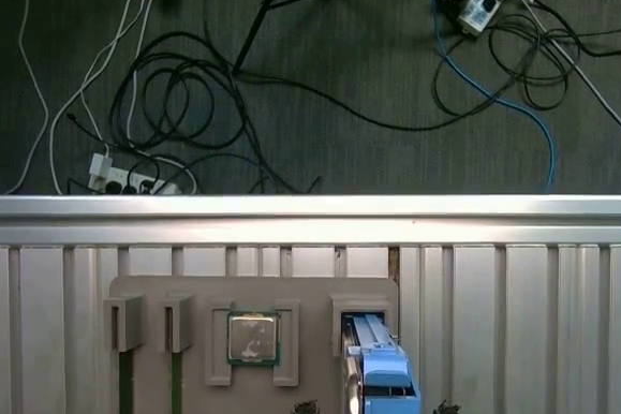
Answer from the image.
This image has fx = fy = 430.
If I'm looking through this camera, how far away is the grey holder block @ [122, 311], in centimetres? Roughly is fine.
28
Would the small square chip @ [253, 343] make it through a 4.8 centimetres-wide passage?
Yes
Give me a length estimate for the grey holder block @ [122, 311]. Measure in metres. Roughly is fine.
0.04
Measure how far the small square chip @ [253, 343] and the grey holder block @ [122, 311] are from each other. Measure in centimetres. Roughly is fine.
9
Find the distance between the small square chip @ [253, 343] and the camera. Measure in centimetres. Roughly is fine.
29
